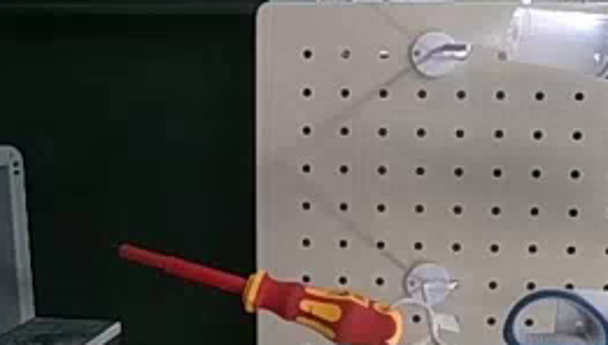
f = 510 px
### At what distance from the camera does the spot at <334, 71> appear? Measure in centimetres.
38 centimetres.

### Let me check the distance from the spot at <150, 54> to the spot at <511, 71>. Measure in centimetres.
28 centimetres.

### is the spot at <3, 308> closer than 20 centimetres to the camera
No.

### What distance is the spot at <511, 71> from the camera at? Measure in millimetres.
354 millimetres.

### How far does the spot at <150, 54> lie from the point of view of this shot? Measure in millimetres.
419 millimetres.

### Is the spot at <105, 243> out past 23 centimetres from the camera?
Yes.

